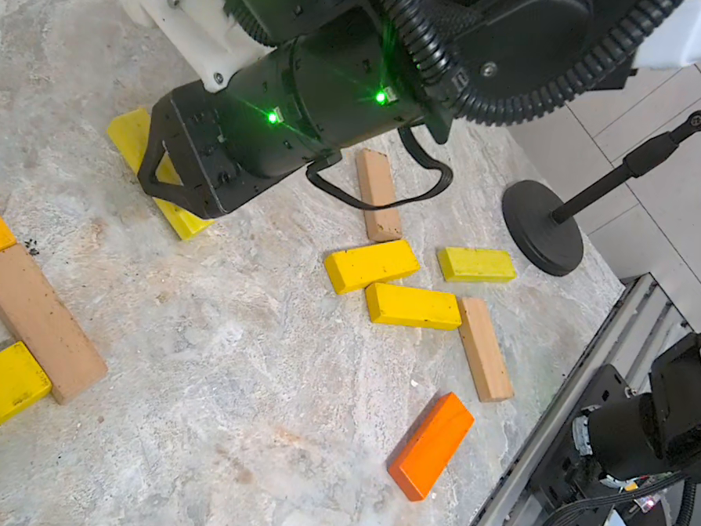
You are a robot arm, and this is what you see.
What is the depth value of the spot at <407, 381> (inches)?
16.8 in.
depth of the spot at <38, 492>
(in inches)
9.9 in.
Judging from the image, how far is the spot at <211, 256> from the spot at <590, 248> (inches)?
20.3 in.
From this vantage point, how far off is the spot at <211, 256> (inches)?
14.7 in.
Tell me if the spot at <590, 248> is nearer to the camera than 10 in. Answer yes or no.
No.
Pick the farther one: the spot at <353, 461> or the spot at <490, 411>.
The spot at <490, 411>.
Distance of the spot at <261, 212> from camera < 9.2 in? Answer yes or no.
No.
